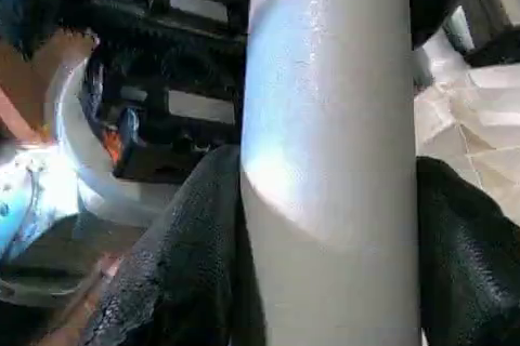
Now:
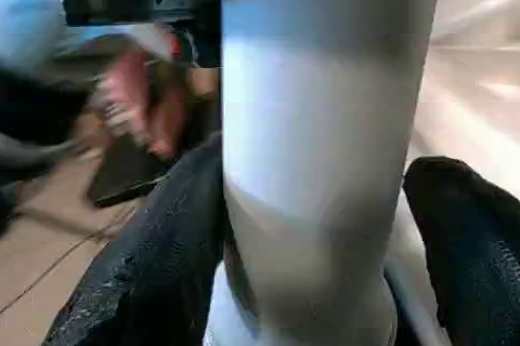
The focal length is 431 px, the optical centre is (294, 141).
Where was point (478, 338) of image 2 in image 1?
on the gripper
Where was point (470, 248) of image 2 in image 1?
on the gripper
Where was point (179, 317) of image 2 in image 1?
on the gripper
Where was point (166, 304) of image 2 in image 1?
on the gripper
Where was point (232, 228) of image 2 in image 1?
on the gripper
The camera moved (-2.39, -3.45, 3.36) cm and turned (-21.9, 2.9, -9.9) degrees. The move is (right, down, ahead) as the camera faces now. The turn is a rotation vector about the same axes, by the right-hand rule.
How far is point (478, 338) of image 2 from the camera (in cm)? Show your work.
In image 1: it moves with the camera, so can't triangulate
Depth ≈ 6.9 cm
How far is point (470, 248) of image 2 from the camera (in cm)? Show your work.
In image 1: it moves with the camera, so can't triangulate
Depth ≈ 7.6 cm
